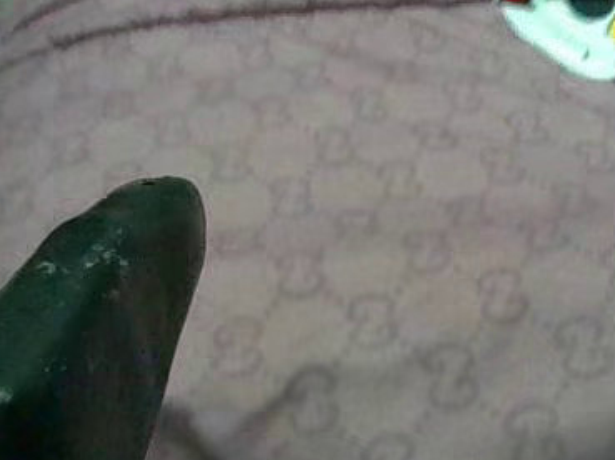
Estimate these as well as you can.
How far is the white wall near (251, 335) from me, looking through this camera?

no white wall in this image

